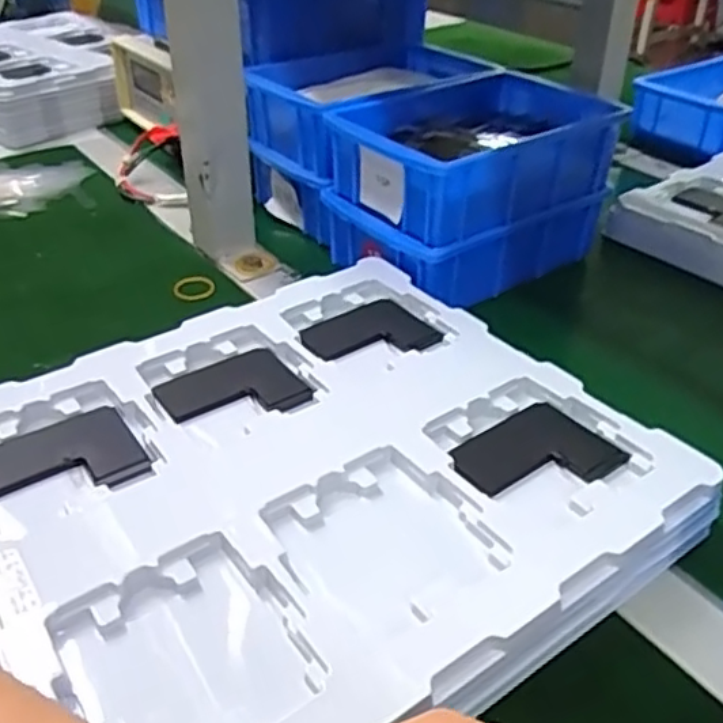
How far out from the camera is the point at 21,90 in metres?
0.819

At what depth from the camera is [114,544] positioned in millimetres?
339

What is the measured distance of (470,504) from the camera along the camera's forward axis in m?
0.370

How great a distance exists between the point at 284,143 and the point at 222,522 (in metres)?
0.392

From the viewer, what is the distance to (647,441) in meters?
0.406

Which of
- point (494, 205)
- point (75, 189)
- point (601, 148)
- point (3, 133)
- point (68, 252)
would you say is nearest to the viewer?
point (494, 205)

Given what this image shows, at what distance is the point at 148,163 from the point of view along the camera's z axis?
0.755 meters

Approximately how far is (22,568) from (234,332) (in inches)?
7.99

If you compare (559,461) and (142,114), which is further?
(142,114)

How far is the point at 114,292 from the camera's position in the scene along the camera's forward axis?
600 mm

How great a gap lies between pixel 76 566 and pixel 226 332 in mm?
193

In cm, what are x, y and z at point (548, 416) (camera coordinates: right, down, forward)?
(10.4, 3.1, 43.3)

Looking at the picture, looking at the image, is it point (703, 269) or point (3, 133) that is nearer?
point (703, 269)

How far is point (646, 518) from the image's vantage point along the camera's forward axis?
1.168 ft

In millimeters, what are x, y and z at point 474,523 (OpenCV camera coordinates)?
(53, 76, 362)

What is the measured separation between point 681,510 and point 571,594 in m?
0.080

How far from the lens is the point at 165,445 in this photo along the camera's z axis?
0.401 m

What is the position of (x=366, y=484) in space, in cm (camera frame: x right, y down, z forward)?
(0.2, 6.2, 38.5)

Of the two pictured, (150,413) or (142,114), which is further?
(142,114)

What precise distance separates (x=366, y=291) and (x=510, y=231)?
0.381 feet

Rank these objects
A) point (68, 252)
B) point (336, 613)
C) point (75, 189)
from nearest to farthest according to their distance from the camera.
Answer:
point (336, 613) → point (68, 252) → point (75, 189)

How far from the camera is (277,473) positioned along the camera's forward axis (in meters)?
0.378
